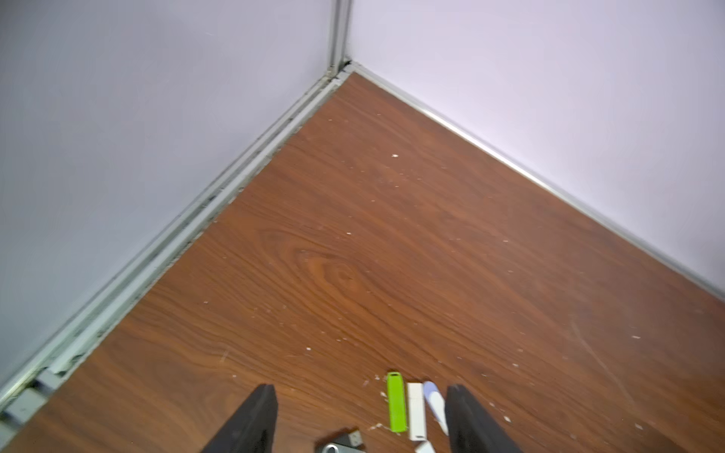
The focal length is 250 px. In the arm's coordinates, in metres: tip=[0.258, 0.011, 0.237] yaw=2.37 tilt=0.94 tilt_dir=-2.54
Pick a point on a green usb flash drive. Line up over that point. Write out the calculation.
Green usb flash drive: pixel (396, 389)
Spot straight below the gripper: (313, 373)
Error right in the image ≈ 0.098 m
Error up in the image ≈ -0.016 m
Image right, in the arm's axes = (cos(yaw), sin(yaw)) = (cos(2.37), sin(2.37)) = (-0.717, 0.697)
Image up, in the arm's axes = (-sin(yaw), cos(yaw)) = (-0.697, -0.717)
Move = error right * image right + error up * image up = 0.098 * (-0.717, 0.697) + (-0.016) * (-0.697, -0.717) = (-0.059, 0.080) m
Goal = tip + move = (0.258, 0.011) + (-0.059, 0.080) = (0.199, 0.091) m
Length of the move = sqrt((-0.059)^2 + 0.080^2) = 0.099 m
Lined up to begin with (within 0.02 m)? 0.099 >= 0.02, so no
